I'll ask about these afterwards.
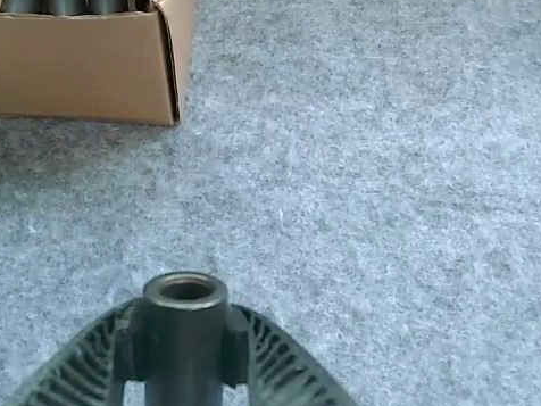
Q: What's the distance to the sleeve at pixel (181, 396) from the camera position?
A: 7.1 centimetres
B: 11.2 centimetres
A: B: 11.2 centimetres
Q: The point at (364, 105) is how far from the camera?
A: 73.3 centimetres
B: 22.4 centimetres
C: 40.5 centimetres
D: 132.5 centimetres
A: B: 22.4 centimetres
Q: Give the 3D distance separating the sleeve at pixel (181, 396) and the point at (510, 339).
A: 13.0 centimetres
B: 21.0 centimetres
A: A: 13.0 centimetres
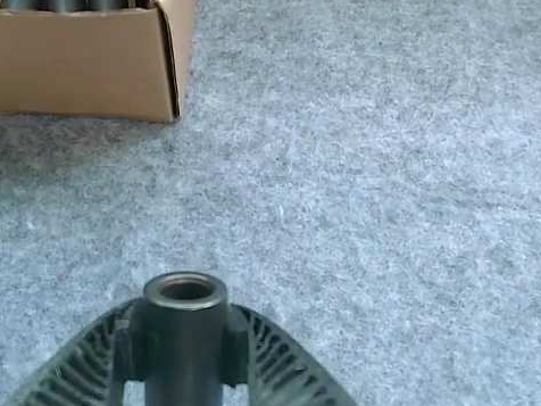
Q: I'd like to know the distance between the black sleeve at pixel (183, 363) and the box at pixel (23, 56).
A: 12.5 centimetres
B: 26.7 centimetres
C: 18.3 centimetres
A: A: 12.5 centimetres
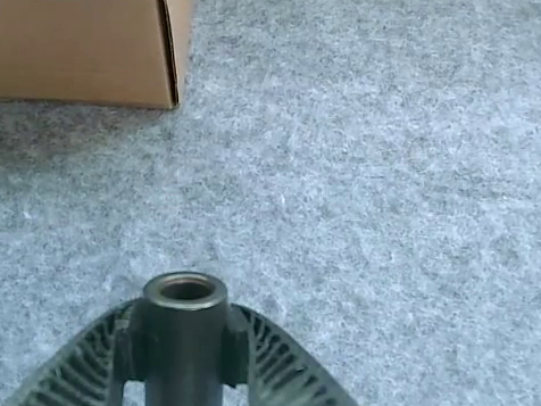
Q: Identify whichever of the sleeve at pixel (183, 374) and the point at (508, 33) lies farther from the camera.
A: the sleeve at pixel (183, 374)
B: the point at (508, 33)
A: B: the point at (508, 33)
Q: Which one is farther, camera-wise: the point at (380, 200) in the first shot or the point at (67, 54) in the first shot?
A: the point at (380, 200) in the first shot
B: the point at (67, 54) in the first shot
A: A: the point at (380, 200) in the first shot
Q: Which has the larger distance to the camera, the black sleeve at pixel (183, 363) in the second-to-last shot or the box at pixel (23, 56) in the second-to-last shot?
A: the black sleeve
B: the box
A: B: the box
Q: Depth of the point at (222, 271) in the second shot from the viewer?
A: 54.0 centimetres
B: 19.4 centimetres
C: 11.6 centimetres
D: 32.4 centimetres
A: B: 19.4 centimetres
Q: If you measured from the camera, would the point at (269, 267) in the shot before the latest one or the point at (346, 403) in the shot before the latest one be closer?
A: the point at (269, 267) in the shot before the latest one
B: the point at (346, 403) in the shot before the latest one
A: B: the point at (346, 403) in the shot before the latest one
